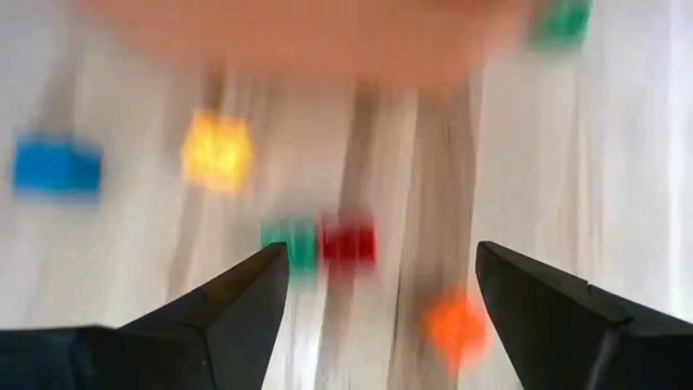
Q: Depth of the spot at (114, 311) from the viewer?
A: 21.6 centimetres
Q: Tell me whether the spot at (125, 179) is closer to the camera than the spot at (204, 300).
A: no
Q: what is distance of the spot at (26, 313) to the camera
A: 21.4 centimetres
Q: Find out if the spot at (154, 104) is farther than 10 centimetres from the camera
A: yes
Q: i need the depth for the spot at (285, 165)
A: 23.3 centimetres
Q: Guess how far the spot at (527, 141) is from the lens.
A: 24.1 centimetres
